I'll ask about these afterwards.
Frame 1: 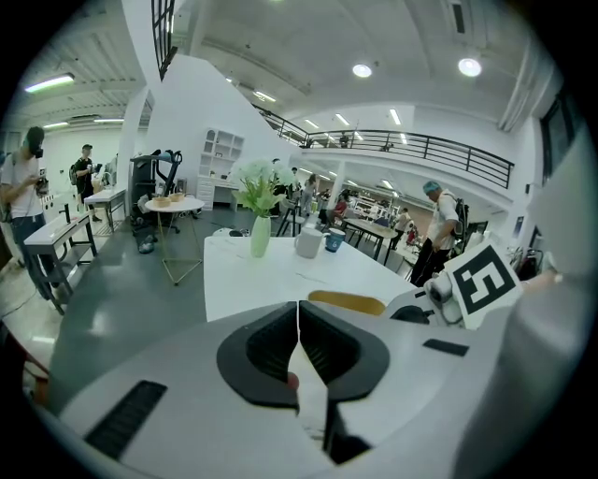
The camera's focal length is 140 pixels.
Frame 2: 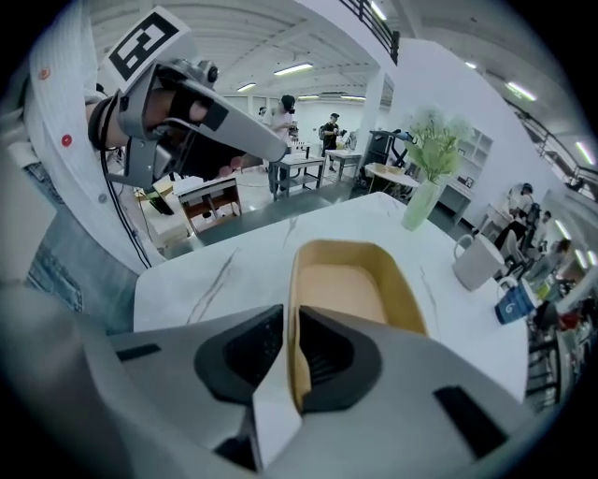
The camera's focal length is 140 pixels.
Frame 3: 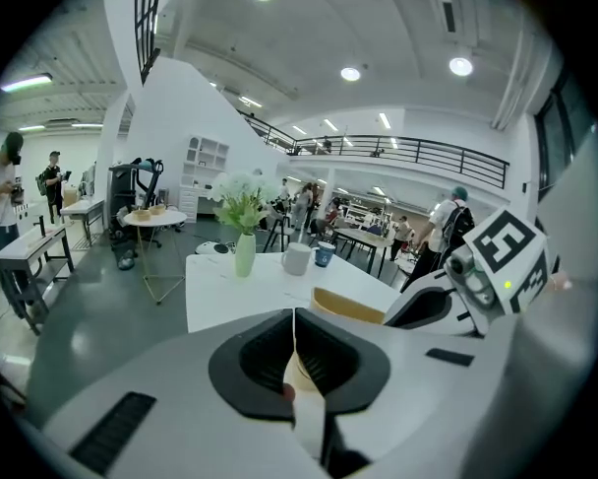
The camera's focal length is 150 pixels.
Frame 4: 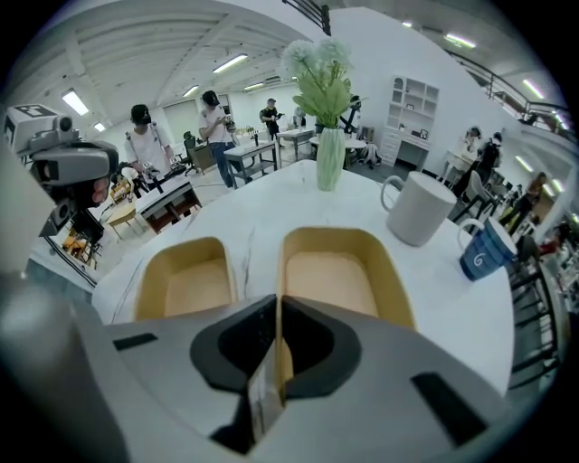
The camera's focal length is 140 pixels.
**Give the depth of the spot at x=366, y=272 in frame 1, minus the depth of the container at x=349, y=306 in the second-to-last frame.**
0.24 m

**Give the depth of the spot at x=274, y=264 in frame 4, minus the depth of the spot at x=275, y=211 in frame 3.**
-2.17 m

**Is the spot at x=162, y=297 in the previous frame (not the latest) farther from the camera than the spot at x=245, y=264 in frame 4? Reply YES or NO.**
YES

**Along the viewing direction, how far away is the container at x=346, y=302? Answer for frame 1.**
0.26 m

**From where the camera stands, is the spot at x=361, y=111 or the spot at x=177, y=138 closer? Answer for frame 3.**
The spot at x=177, y=138

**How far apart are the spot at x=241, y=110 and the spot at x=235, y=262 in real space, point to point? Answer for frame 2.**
0.19 m

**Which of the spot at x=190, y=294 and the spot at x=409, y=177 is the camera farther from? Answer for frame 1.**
The spot at x=409, y=177

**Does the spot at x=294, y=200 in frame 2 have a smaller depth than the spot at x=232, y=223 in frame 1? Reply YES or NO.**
YES

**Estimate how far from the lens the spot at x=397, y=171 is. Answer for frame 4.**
2.05 m

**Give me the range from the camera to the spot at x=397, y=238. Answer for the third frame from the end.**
0.27 m

